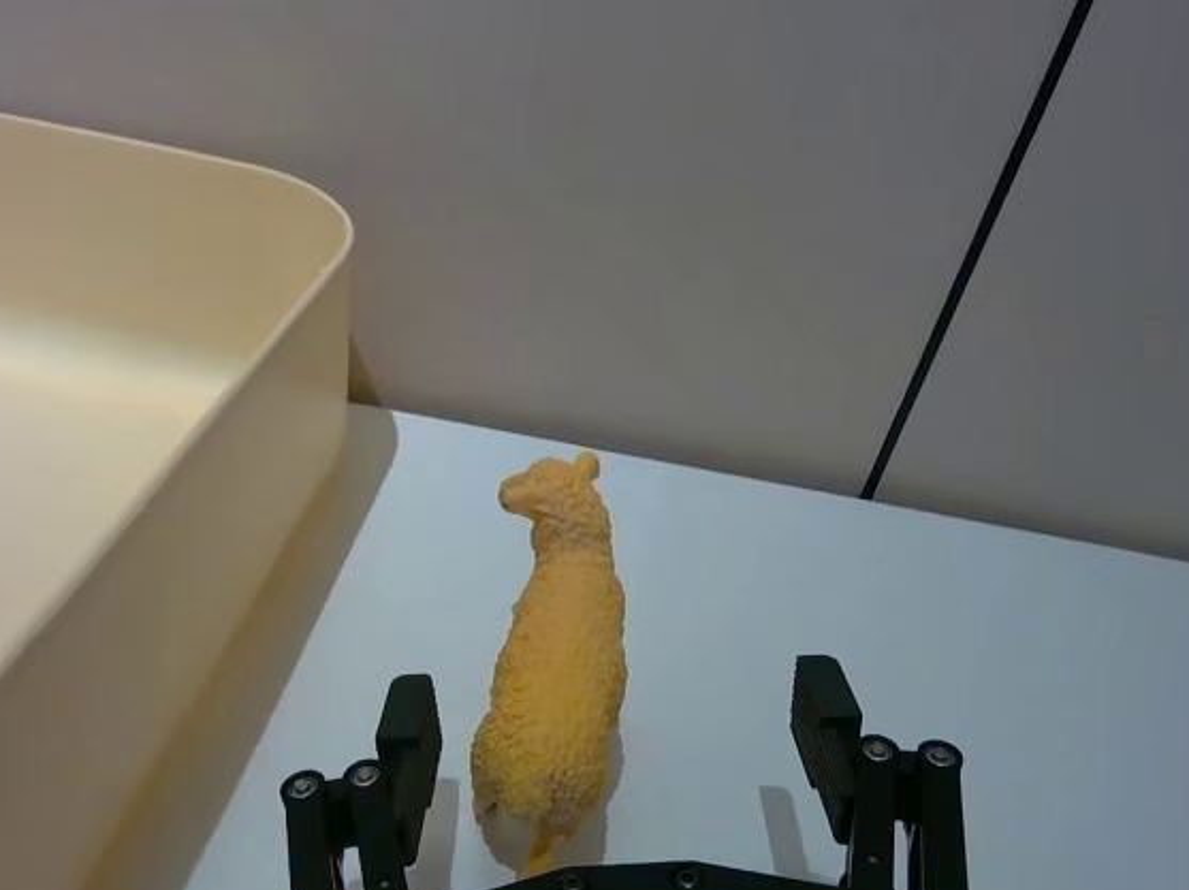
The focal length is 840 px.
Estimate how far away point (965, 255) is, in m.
0.28
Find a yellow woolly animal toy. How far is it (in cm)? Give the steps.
Position in the image: (556, 643)
Edges: (499, 658), (628, 672)
Size in the image = sqrt((628 - 499)^2 + (672 - 658)^2) = 130 px
Real size ≈ 2.8 cm
Distance from the camera = focal length * real size / size in the image = 840 * 2.8 / 130 = 18.1 cm
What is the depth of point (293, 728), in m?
0.22
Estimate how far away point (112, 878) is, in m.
0.18
